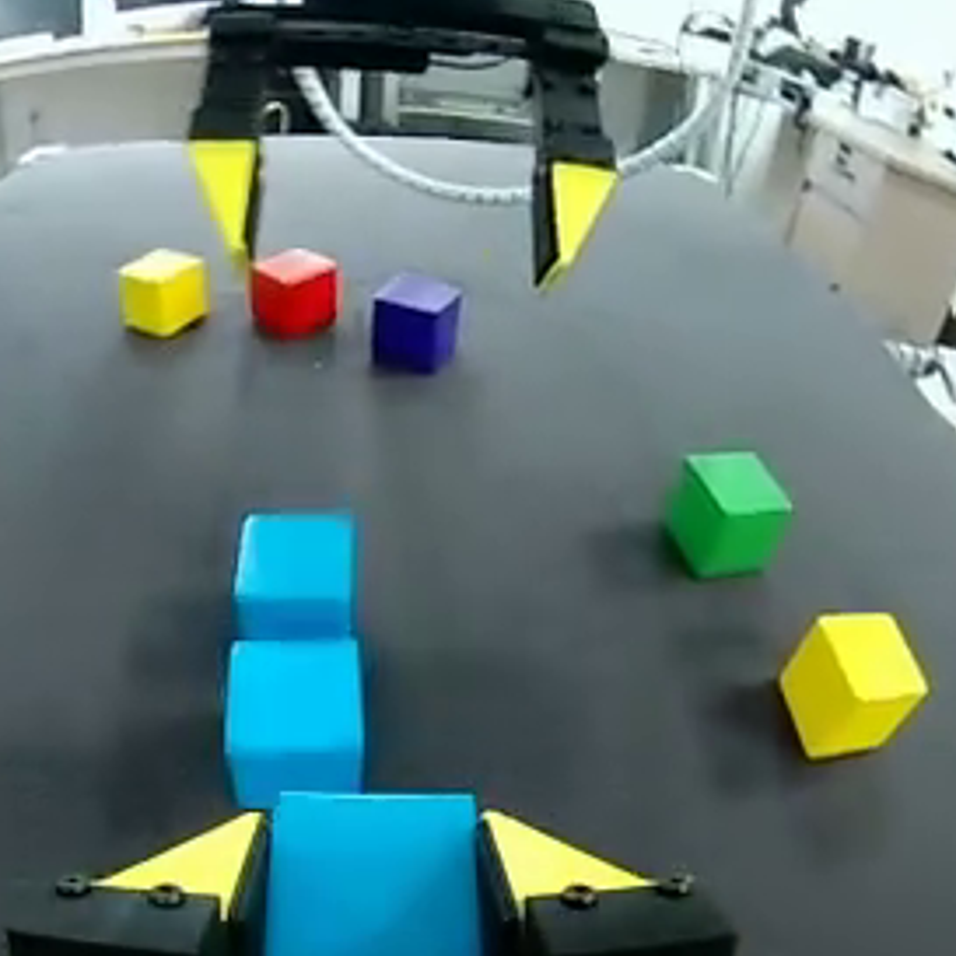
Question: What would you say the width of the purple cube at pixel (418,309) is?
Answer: 3.6 cm.

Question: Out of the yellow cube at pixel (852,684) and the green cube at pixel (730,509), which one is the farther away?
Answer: The green cube.

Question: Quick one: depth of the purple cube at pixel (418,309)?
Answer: 29.9 cm.

